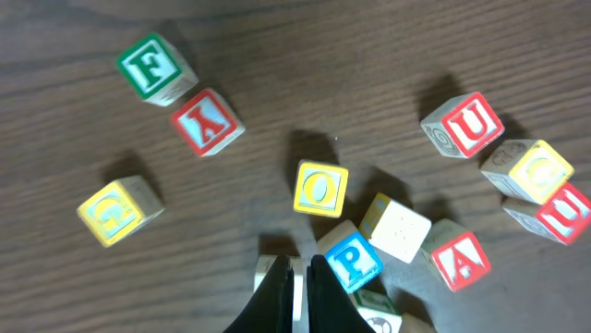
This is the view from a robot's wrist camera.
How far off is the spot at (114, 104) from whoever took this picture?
~8.0 inches

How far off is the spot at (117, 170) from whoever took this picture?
~8.1 inches

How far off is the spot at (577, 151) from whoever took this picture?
~8.4 inches

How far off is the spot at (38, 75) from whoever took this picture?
~7.9 inches

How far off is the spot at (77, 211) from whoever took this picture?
~8.2 inches

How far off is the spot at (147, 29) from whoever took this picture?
~7.9 inches

